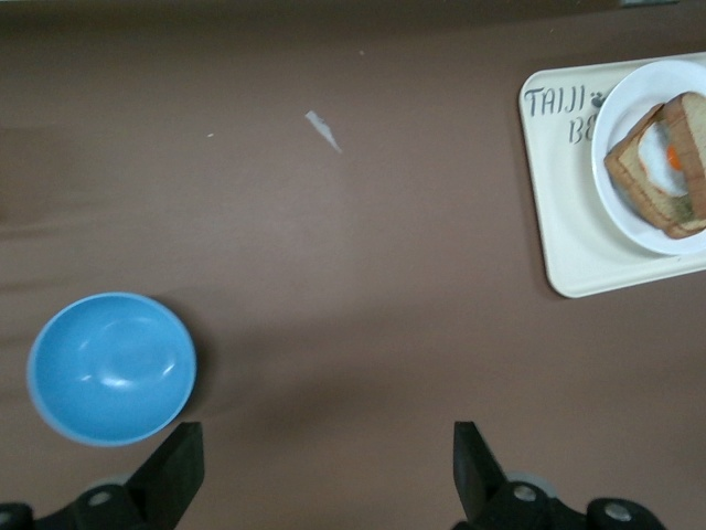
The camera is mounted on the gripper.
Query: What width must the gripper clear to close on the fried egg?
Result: around 3.5cm
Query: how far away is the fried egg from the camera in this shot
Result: around 48.0cm
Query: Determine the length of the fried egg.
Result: around 8.2cm
